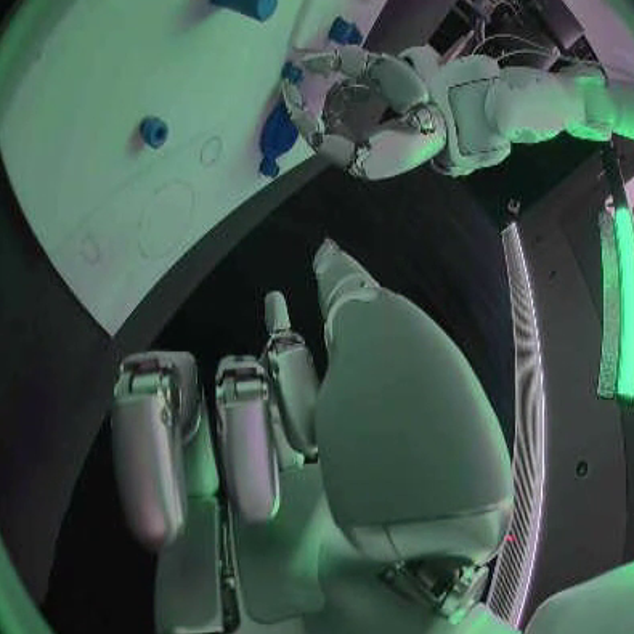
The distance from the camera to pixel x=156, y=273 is 7in.
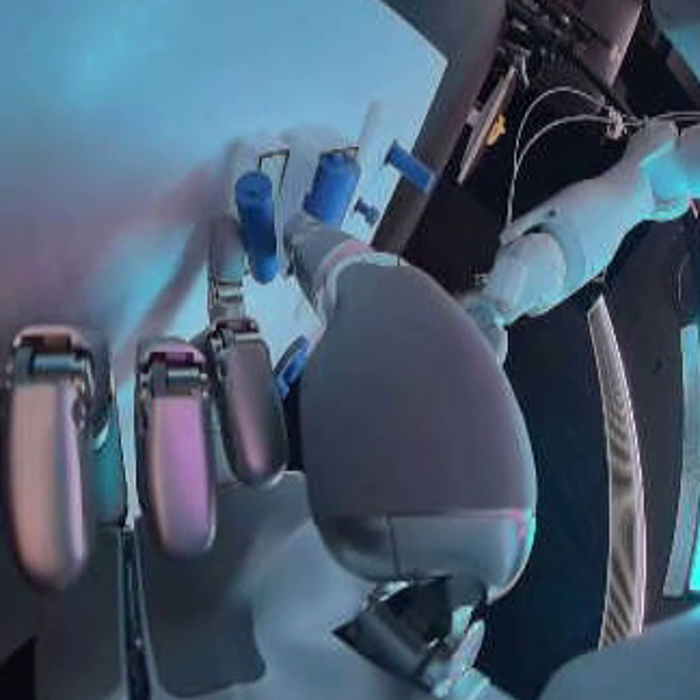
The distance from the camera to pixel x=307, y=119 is 5in.
